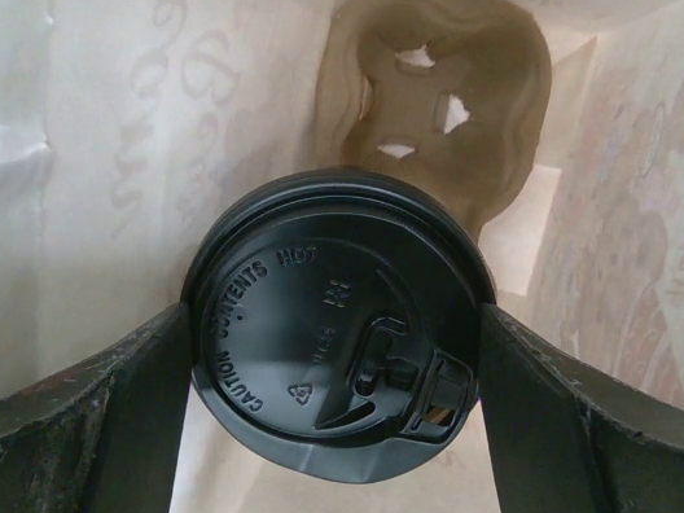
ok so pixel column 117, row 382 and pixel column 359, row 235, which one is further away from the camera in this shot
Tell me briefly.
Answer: Probably pixel column 359, row 235.
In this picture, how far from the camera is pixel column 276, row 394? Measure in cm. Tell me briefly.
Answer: It's 14.9 centimeters away.
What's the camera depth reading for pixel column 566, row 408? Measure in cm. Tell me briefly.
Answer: About 8.8 centimeters from the camera.
